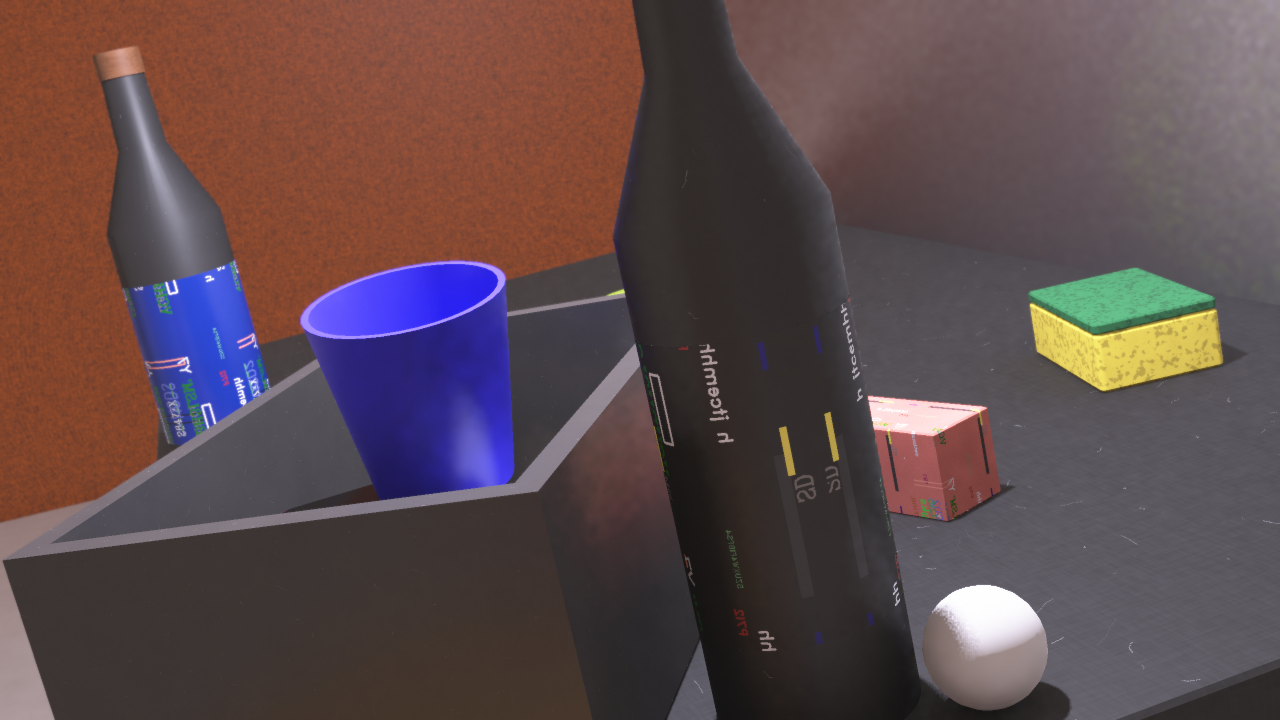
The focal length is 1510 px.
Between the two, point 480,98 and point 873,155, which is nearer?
point 873,155

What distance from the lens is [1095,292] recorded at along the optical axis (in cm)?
89.8

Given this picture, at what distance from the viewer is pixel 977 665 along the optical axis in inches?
20.00

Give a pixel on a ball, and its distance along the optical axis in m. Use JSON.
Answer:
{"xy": [985, 647], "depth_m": 0.508}

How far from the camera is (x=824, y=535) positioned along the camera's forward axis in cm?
50.8

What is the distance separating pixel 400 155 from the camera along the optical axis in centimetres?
364.9

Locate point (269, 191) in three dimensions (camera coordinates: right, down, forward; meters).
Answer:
(-0.888, -0.404, 3.622)

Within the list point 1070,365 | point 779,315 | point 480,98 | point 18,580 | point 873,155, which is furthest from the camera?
point 480,98

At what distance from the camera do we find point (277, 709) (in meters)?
0.519

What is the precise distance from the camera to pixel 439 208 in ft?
12.099

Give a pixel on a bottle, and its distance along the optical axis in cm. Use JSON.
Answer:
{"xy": [175, 266], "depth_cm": 98.8}

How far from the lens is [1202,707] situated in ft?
1.680

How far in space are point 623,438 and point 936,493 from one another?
0.653 feet

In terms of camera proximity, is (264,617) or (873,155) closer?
(264,617)

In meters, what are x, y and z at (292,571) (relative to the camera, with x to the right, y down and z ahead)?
(-0.115, 0.070, 0.502)

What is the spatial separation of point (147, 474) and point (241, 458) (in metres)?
0.064

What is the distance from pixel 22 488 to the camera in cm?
367.9

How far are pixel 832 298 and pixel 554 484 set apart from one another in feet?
0.363

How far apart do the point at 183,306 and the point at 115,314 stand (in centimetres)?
280.4
